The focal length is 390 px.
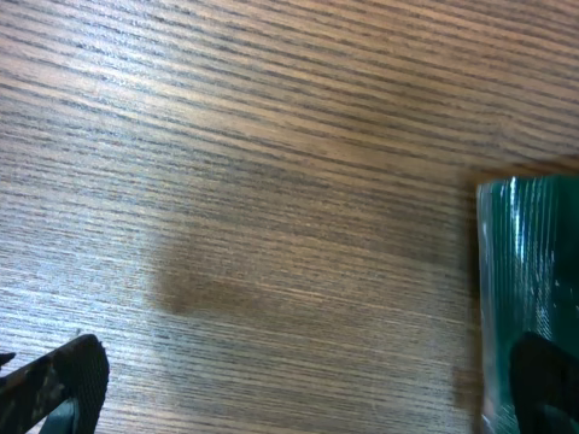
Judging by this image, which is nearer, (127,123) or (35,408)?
(35,408)

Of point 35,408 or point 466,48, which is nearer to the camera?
point 35,408

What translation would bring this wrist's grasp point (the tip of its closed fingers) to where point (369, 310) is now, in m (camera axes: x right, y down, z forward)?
(0.020, -0.005, 0.024)

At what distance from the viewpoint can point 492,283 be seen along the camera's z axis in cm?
11.1

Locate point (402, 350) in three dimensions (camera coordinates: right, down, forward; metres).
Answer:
(0.036, 0.042, 0.122)

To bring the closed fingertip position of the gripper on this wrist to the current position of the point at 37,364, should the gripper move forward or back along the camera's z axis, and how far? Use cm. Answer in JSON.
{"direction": "back", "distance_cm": 1.7}

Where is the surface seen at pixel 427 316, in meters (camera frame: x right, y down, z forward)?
(0.043, 0.031, 0.119)

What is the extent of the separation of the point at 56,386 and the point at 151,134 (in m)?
0.064

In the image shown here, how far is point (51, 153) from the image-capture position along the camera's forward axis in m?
0.110

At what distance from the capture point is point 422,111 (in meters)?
0.105

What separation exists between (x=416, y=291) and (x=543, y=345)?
0.039 meters

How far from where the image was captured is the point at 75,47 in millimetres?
103

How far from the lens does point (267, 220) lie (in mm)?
113

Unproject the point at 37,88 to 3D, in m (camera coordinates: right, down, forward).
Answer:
(-0.066, -0.034, 0.106)

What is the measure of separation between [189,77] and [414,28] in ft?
0.198

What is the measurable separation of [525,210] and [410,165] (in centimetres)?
3.4

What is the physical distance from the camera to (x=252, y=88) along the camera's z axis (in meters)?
0.105

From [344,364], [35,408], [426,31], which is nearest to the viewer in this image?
[35,408]

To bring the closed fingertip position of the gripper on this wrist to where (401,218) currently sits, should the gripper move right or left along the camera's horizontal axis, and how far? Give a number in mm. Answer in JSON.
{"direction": "right", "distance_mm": 28}

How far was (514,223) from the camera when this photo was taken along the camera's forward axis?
0.106 metres

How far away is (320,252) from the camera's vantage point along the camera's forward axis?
4.52 inches

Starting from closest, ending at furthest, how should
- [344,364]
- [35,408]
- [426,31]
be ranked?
1. [35,408]
2. [426,31]
3. [344,364]

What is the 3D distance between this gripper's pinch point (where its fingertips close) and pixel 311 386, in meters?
0.037

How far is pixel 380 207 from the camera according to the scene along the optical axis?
11.2 cm

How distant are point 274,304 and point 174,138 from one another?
0.056 metres

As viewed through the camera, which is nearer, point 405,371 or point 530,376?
point 530,376
